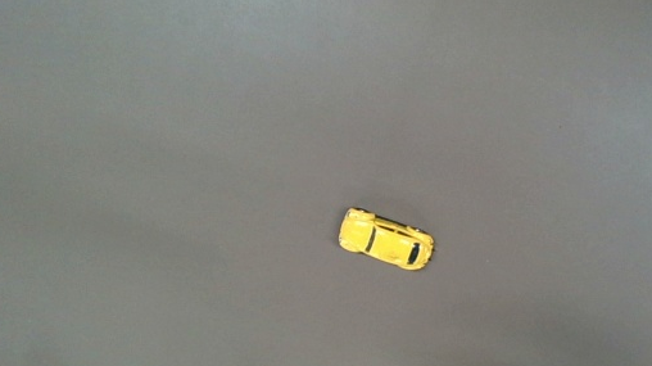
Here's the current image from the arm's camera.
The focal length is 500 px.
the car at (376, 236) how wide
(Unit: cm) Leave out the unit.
4.5
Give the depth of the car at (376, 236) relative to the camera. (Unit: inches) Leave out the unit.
21.4
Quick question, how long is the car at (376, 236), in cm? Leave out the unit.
10.6
